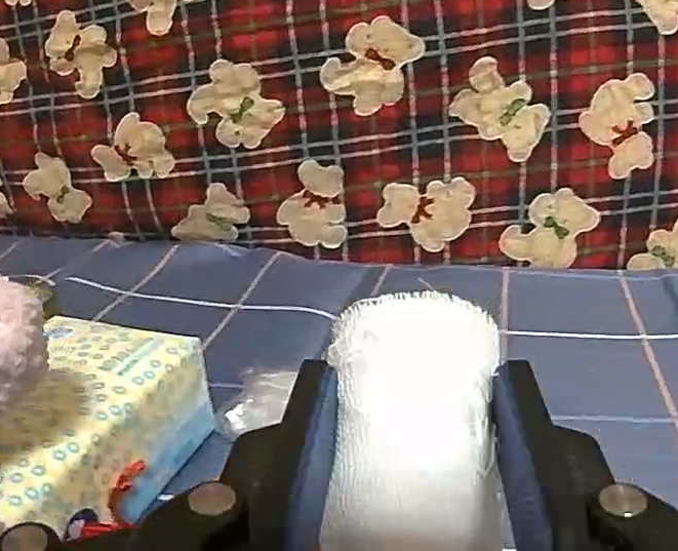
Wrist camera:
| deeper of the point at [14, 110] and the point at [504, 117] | point at [14, 110] |
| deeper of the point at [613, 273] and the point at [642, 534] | point at [613, 273] |
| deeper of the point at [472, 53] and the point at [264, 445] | point at [472, 53] |
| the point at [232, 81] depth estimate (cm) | 45.7 |
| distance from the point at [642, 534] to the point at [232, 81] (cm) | 44.4 |
